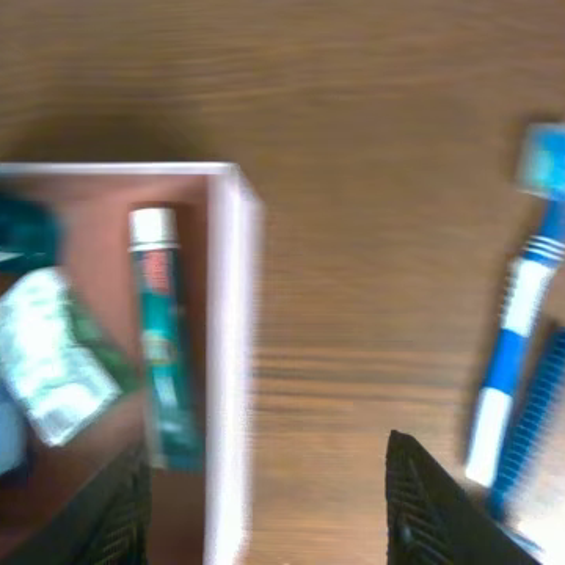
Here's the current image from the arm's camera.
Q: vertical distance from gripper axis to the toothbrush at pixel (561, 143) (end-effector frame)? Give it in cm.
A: Up by 2.7 cm.
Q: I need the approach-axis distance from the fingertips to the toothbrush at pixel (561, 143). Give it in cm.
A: About 19.9 cm.
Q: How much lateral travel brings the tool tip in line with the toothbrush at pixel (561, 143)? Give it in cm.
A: Right by 16.2 cm.
